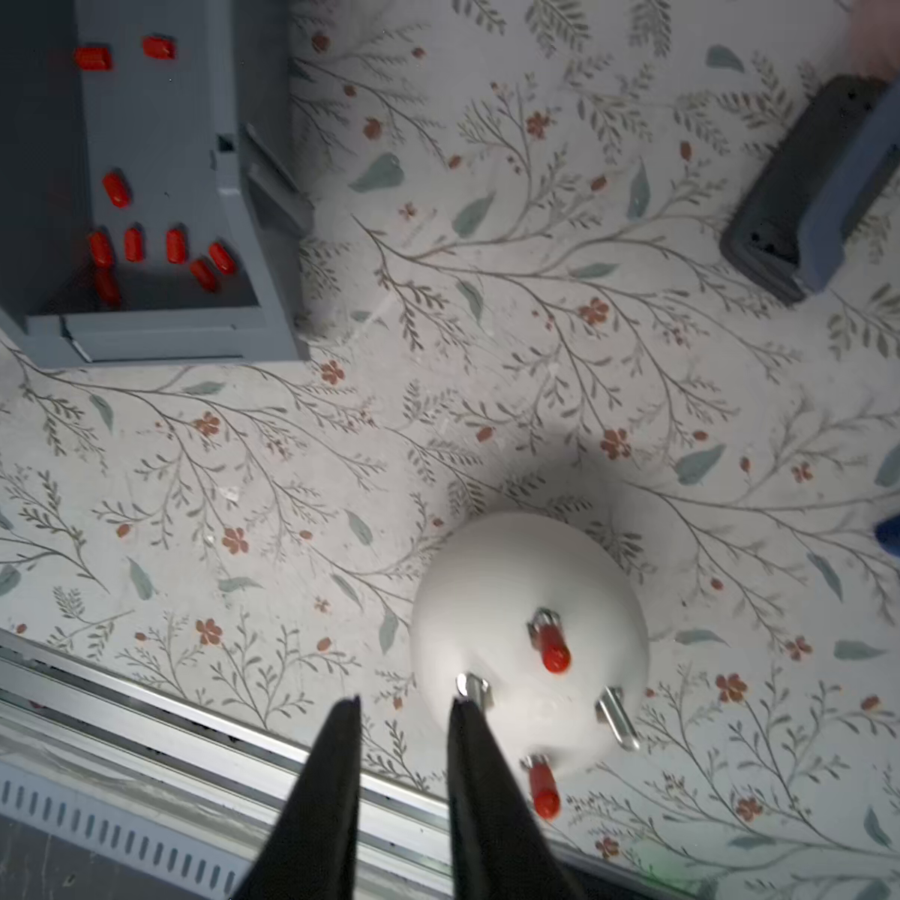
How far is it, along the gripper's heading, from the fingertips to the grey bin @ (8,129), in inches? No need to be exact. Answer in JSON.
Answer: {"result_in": 9}
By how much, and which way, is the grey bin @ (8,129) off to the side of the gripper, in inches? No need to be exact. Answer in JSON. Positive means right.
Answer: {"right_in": -8}
